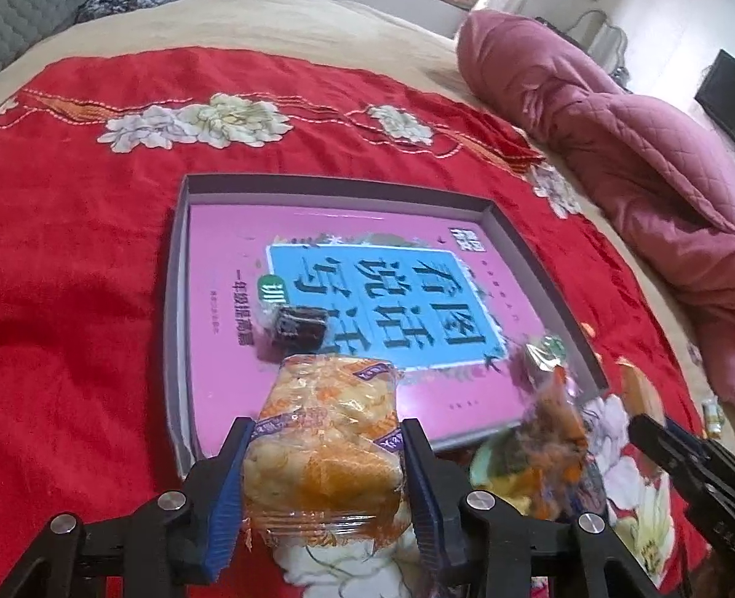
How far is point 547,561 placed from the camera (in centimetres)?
6.0

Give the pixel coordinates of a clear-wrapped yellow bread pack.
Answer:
(323, 438)

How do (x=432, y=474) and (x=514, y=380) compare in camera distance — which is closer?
(x=432, y=474)

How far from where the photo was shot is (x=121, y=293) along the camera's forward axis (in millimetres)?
193

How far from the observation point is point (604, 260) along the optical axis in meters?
0.49

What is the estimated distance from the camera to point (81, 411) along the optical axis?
0.498 feet

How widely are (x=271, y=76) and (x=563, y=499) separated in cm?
58.1

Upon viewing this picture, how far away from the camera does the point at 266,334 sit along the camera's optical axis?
22.4 cm

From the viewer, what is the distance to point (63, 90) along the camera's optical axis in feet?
1.05

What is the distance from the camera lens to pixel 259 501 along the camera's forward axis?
0.10 meters

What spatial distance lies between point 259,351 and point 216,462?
13.0cm

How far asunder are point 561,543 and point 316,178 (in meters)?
0.30

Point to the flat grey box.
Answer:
[176,302]

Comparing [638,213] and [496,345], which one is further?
[638,213]

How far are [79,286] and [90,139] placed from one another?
21.5cm

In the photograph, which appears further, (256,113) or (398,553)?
(256,113)

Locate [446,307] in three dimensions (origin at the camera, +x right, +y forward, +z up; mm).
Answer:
(62, 292, -6)

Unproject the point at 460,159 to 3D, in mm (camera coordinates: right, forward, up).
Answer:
(128, 478, 189)

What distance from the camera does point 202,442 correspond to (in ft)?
0.55
